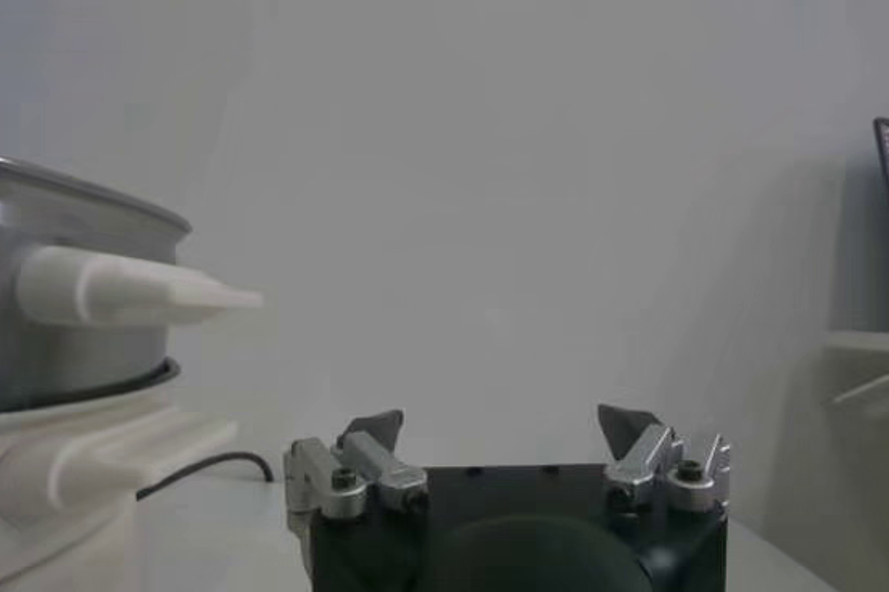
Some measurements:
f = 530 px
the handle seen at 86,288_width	2.2 centimeters
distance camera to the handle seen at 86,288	16.5 centimeters
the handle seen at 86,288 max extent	8.8 centimeters
